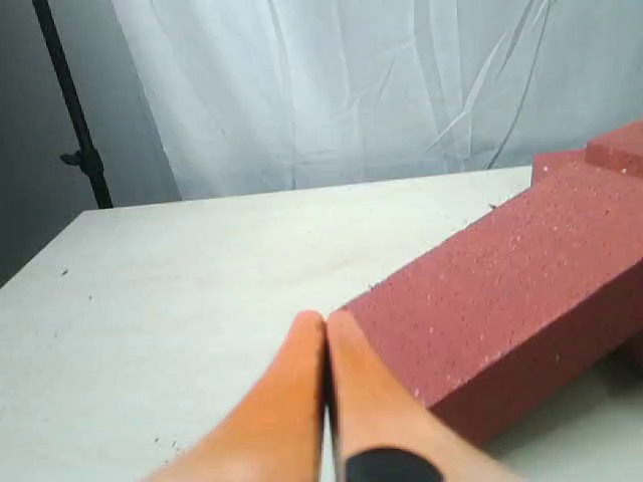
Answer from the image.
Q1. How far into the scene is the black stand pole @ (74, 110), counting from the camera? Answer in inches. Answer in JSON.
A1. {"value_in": 28}

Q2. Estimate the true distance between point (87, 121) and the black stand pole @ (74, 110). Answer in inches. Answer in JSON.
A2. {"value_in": 1}

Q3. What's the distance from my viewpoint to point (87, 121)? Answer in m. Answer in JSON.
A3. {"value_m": 0.74}

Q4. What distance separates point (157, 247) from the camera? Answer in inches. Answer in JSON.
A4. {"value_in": 24}

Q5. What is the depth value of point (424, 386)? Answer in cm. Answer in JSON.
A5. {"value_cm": 27}

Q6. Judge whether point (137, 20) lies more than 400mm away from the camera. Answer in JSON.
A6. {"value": true}

